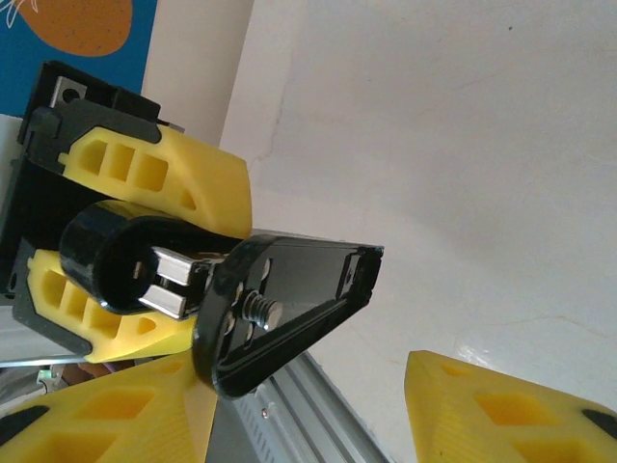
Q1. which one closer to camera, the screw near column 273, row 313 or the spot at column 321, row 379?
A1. screw near column 273, row 313

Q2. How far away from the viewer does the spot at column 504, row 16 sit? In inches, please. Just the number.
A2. 9.0

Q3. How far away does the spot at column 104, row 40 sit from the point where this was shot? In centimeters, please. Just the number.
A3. 57.7

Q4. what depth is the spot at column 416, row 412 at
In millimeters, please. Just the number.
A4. 85

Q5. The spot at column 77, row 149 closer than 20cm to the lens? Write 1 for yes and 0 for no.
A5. 1

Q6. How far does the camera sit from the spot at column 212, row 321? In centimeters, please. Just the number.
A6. 7.2

